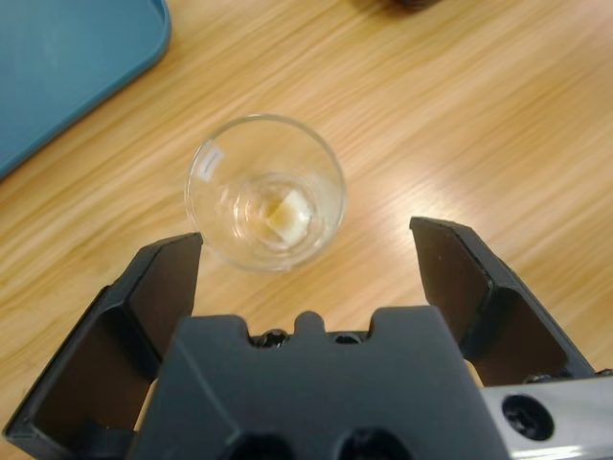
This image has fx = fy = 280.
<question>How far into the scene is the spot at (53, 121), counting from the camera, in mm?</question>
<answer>200 mm.</answer>
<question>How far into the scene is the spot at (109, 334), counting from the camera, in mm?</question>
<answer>74 mm.</answer>
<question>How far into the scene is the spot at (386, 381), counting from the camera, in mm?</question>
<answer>47 mm.</answer>
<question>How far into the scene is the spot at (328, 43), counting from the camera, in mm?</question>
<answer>208 mm.</answer>
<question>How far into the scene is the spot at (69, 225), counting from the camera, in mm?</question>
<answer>204 mm.</answer>
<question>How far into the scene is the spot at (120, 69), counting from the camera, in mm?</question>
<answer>200 mm.</answer>
